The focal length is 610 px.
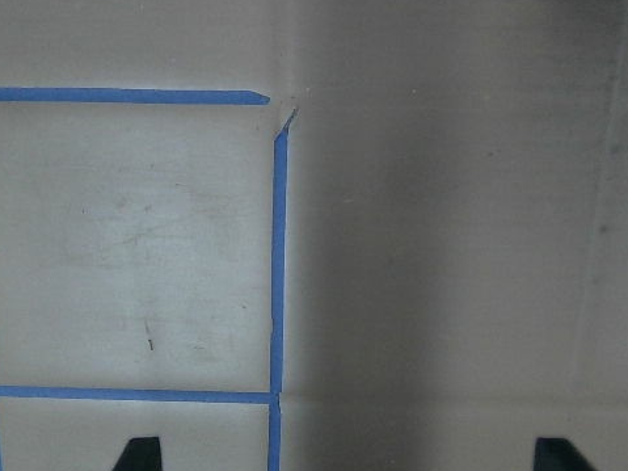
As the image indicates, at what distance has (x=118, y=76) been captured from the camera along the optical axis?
1.431 ft

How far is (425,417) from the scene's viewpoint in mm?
499

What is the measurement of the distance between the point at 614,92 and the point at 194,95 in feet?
0.979

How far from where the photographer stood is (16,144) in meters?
0.445

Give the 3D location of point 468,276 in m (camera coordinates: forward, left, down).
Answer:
(0.473, -0.118, 0.031)

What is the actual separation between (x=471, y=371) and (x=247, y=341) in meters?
0.180

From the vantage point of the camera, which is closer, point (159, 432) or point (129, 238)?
point (129, 238)

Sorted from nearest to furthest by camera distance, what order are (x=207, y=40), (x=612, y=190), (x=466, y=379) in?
(x=207, y=40)
(x=612, y=190)
(x=466, y=379)

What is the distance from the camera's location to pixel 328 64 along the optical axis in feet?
1.436

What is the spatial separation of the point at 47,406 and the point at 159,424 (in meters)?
0.092

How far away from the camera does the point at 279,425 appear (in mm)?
498

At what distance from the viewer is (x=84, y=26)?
0.428m

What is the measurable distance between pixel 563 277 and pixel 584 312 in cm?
3.5

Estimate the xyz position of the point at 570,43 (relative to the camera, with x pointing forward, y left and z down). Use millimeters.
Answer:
(437, -179, -133)

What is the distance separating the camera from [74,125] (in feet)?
1.452

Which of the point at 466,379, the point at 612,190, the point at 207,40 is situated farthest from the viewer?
the point at 466,379

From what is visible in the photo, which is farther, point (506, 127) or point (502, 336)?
point (502, 336)

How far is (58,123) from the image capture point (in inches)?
17.41

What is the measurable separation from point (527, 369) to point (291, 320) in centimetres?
19.2

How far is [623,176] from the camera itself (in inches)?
18.05

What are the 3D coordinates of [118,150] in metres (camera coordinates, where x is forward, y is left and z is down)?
(0.447, 0.143, -0.063)

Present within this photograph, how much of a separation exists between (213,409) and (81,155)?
0.225m

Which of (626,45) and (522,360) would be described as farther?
(522,360)
